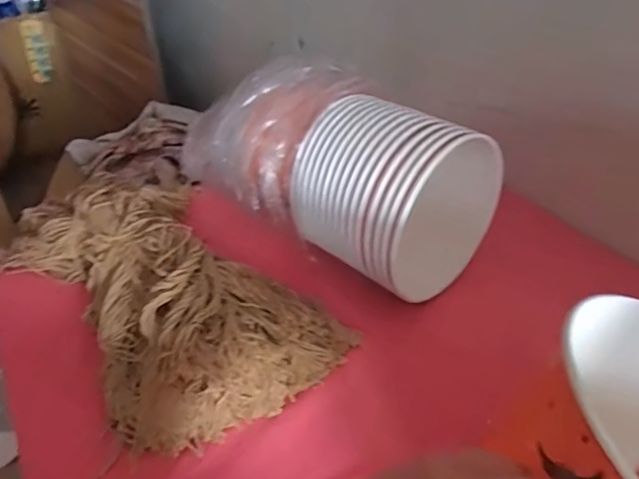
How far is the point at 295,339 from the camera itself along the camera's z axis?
43.7cm

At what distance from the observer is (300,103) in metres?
0.492

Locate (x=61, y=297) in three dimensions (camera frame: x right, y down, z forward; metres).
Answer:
(-0.256, 0.058, 0.492)

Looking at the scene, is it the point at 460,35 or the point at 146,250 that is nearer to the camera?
the point at 146,250

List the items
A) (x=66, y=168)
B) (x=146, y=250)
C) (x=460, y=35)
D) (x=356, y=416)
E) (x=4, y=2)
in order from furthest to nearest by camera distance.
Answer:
1. (x=4, y=2)
2. (x=66, y=168)
3. (x=460, y=35)
4. (x=146, y=250)
5. (x=356, y=416)

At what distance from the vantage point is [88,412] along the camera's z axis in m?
0.405

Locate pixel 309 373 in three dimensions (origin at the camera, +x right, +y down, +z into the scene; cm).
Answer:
(-0.9, 11.4, 42.9)

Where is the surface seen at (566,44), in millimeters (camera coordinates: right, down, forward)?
(249, -197, 522)

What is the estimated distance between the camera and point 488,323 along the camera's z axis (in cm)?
48.1

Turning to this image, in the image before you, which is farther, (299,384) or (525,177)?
(525,177)

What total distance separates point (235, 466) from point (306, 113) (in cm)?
31.5

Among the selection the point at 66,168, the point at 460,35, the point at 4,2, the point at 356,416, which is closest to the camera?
the point at 356,416

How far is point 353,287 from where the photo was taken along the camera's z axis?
0.506 meters

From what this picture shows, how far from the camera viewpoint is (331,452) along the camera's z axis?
15.50 inches

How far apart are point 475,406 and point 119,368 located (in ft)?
0.970

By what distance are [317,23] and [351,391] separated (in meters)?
0.773

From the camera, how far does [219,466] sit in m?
0.386

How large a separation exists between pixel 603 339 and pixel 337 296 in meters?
0.258

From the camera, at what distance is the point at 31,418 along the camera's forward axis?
0.408 metres

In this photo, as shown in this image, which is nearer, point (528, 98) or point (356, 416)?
point (356, 416)

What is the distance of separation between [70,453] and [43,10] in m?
2.150

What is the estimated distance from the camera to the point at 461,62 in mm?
540
